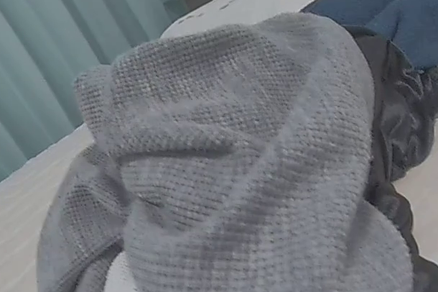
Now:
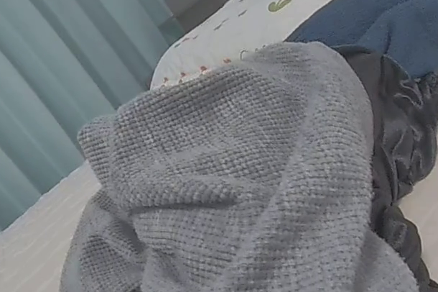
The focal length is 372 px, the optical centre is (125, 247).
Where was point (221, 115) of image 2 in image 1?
[222, 71]
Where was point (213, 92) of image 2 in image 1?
[216, 48]
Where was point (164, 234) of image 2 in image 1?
[153, 182]
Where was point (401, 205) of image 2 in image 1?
[395, 184]
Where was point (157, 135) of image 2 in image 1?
[155, 85]
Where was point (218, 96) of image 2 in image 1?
[221, 53]
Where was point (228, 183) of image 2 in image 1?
[225, 131]
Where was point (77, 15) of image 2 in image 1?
out of view
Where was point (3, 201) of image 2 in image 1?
out of view
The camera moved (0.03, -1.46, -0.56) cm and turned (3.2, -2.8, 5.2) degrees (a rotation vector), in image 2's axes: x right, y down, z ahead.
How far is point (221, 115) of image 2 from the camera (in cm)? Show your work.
In image 1: (222, 71)
Lens distortion: too large to triangulate
Depth by eye ≈ 17.4 cm
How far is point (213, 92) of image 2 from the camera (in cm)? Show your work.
In image 1: (216, 48)
Lens distortion: too large to triangulate
Depth by eye ≈ 17.3 cm
